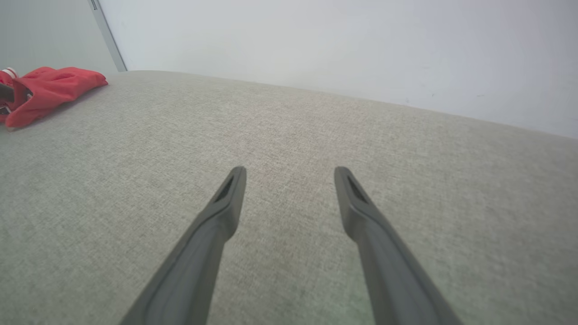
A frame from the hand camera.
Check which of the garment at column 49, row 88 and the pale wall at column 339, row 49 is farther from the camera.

The pale wall.

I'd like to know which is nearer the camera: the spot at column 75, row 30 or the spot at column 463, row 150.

The spot at column 463, row 150.

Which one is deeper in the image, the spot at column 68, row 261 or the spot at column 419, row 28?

The spot at column 419, row 28.

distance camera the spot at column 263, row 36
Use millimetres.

Around 491 mm.

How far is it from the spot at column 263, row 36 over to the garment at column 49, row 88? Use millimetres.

Around 386 mm.

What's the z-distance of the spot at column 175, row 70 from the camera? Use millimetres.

Around 698 mm.

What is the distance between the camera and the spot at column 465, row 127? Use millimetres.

Around 218 mm.

